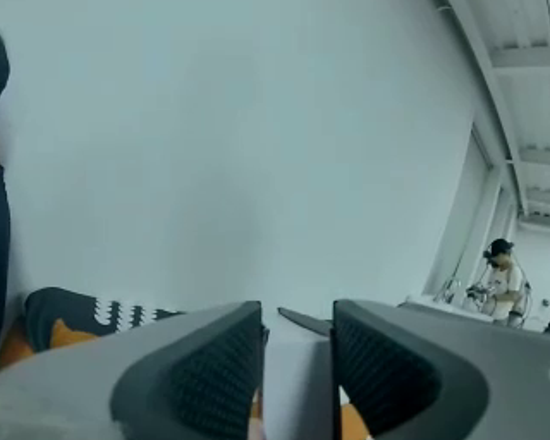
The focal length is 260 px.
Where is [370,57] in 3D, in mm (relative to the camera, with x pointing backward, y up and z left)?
(-905, 670, -401)

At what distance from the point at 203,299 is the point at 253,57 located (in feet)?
2.396

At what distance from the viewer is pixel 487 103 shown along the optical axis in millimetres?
1867

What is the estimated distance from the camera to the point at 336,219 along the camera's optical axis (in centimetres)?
103.2

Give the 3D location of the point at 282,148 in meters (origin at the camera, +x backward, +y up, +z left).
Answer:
(-0.791, 0.223, -0.024)

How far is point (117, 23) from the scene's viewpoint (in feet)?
1.387

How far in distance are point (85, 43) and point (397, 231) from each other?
1.508 meters

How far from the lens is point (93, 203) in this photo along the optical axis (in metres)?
0.538

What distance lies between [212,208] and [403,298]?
1497 millimetres

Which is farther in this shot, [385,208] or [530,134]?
[530,134]

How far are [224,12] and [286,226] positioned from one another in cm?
68.1

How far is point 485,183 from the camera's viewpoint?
2737mm

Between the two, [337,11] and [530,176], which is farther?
[530,176]

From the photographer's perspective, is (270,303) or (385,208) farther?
(385,208)

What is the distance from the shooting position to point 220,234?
758mm

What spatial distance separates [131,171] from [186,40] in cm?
34.4

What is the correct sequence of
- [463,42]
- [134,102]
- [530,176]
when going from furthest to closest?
[530,176]
[463,42]
[134,102]

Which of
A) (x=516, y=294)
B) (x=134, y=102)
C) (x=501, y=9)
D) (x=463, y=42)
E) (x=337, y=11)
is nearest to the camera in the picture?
(x=134, y=102)

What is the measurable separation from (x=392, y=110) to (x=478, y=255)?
8.731 feet

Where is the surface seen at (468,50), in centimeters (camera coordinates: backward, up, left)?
(-145.0, 126.9, -152.8)

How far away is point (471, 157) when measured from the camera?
88.79 inches

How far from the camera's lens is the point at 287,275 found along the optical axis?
0.965 m

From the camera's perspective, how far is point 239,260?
825 mm
